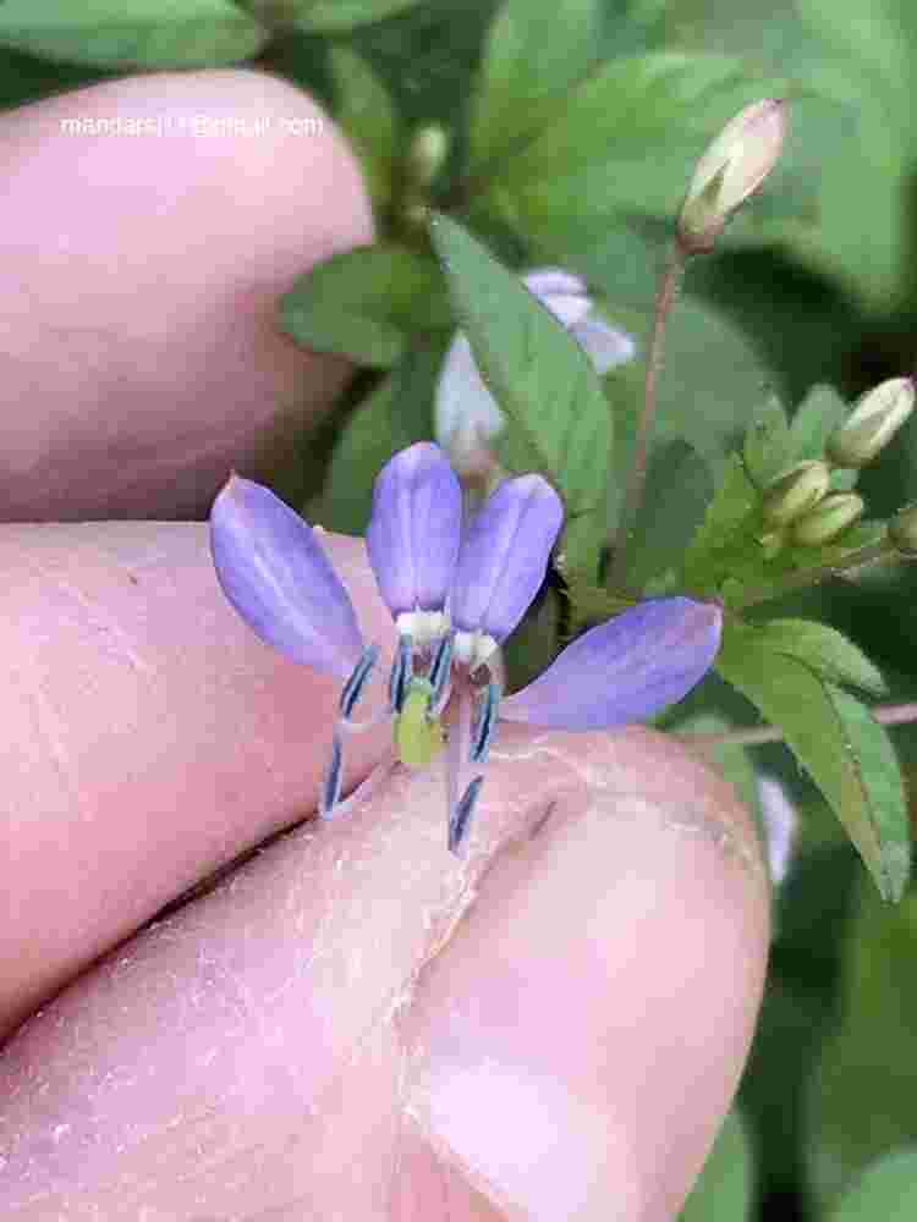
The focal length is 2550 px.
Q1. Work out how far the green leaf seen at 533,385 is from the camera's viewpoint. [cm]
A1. 11.3 cm.

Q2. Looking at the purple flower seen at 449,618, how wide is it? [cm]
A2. 2.1 cm.

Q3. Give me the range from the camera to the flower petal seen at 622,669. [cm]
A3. 10.6 cm.

